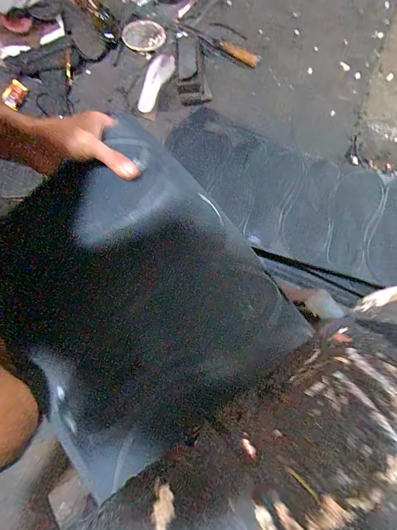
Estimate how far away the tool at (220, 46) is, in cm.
86.4
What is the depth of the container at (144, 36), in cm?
89.8
